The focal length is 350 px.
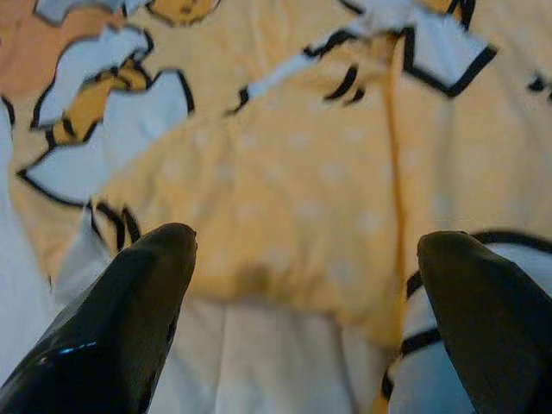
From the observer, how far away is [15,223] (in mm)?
248

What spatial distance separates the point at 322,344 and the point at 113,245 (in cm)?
12.5

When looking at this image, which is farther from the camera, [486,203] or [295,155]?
[295,155]

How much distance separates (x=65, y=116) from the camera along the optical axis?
0.284 m

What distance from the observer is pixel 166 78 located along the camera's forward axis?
0.278 metres

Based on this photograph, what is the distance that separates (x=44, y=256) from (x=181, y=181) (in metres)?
0.098

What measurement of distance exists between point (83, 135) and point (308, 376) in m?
0.231

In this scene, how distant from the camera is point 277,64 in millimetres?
254

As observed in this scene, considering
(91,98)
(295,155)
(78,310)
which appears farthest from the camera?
(91,98)

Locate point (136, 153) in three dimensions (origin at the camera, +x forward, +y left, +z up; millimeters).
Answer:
(233, 95, 37)

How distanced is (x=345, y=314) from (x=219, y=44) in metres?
0.235

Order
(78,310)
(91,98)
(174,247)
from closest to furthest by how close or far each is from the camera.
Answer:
1. (78,310)
2. (174,247)
3. (91,98)

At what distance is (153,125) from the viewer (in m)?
0.248

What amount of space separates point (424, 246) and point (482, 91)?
13.2 cm

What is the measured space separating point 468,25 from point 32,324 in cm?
33.2

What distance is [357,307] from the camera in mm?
164

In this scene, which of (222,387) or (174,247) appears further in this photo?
(222,387)

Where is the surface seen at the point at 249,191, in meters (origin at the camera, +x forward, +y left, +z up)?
(0.196, 0.016, 0.009)

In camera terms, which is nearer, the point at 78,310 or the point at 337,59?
the point at 78,310

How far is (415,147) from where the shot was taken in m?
0.174

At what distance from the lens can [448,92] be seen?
0.610 ft

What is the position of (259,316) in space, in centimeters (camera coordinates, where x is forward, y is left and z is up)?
(17.5, 1.0, -5.4)

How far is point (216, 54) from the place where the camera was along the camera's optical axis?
279 millimetres
